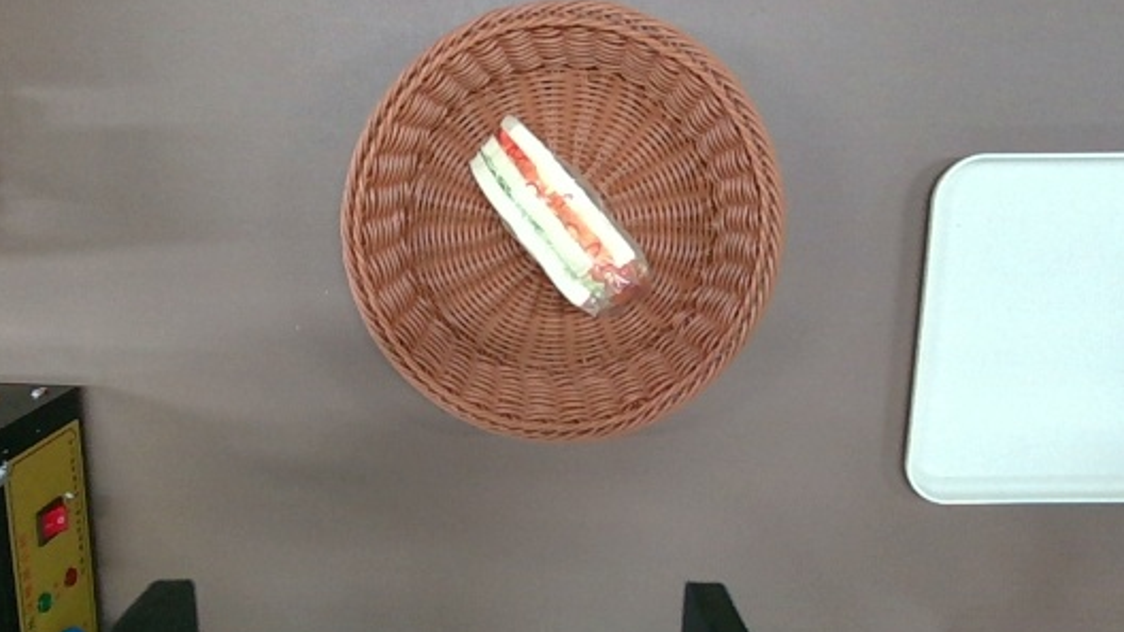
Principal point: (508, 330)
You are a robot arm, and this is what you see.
Q: quick one: x, y, z of the sandwich from the camera in mm? axes x right, y down, z forward.
A: (29, -70, 504)
